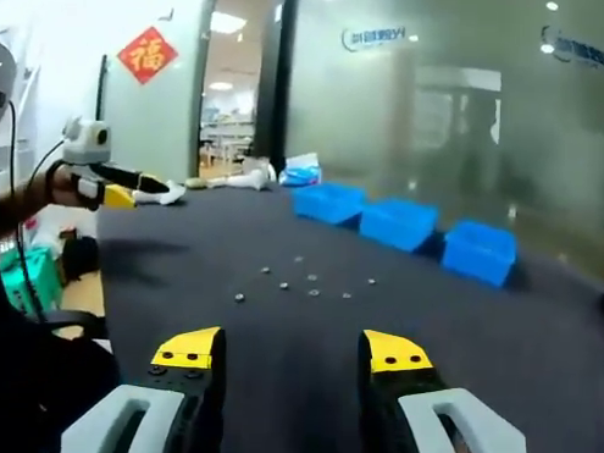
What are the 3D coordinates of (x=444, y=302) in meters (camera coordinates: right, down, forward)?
(0.173, 0.094, 0.271)

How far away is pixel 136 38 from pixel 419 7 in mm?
1694

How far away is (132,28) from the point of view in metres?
1.050

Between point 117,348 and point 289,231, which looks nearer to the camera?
point 117,348

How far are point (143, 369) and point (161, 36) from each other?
76.37 inches

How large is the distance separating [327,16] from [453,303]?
97.6 centimetres

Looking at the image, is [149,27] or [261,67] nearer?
[261,67]

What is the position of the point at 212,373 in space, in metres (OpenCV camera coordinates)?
(-0.028, 0.048, 0.071)

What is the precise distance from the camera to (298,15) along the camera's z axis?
80.5cm

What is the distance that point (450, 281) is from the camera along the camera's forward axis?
320 millimetres

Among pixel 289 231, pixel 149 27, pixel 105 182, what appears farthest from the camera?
pixel 149 27

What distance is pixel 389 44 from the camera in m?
0.593

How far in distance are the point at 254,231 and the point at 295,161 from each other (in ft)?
1.539

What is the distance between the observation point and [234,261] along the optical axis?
334mm

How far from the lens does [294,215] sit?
558mm

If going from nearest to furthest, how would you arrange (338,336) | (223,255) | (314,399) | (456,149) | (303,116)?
(314,399)
(338,336)
(223,255)
(456,149)
(303,116)

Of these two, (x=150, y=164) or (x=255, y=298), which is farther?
(x=150, y=164)

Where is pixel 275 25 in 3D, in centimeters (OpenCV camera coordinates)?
(-10.7, -84.4, 83.9)

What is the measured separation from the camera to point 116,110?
4.069ft

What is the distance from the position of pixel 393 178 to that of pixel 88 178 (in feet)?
2.342

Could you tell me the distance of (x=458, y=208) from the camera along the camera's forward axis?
57.7 cm

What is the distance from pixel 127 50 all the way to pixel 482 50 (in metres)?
1.895

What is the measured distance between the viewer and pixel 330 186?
66.0 centimetres
